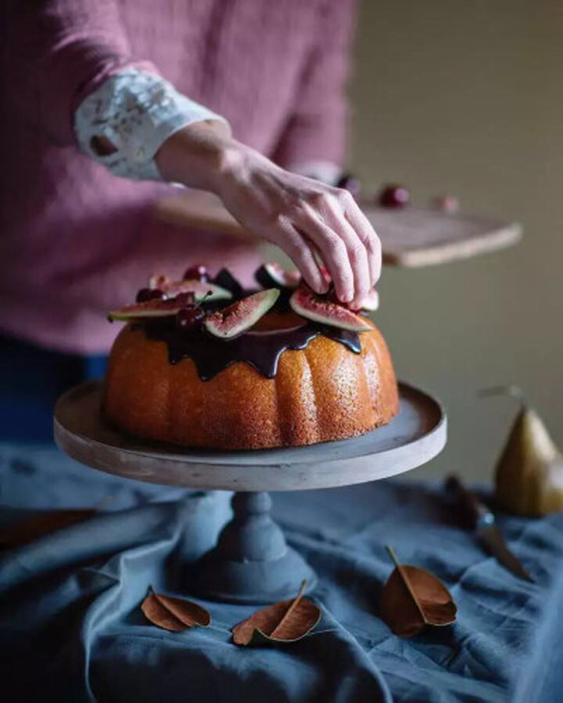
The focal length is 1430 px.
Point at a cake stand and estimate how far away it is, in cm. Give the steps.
Location: (252, 482)
Edges: (55, 440), (432, 457)
Apparent size = √((432 − 55)² + (457 − 440)²) = 377 px
True size ≈ 27.7 cm
Depth = focal length × true size ÷ apparent size = 1430 × 27.7 ÷ 377 = 105.1 cm
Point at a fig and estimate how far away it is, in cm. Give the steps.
Location: (151, 308)
Edges: (109, 317), (192, 301)
Apparent size = √((192 − 109)² + (317 − 301)²) = 85 px
True size ≈ 6.4 cm
Depth = focal length × true size ÷ apparent size = 1430 × 6.4 ÷ 85 = 107.7 cm
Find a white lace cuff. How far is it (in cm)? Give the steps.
Location: (134, 121)
Edges: (79, 142), (192, 100)
Apparent size = √((192 − 79)² + (142 − 100)²) = 121 px
True size ≈ 9.4 cm
Depth = focal length × true size ÷ apparent size = 1430 × 9.4 ÷ 121 = 111.1 cm
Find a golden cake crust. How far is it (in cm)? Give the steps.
Location: (251, 397)
Edges: (104, 397), (397, 394)
Apparent size = √((397 − 104)² + (397 − 394)²) = 293 px
True size ≈ 21.5 cm
Depth = focal length × true size ÷ apparent size = 1430 × 21.5 ÷ 293 = 104.9 cm
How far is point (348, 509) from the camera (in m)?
1.272
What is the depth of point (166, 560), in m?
1.125
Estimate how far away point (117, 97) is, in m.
1.117
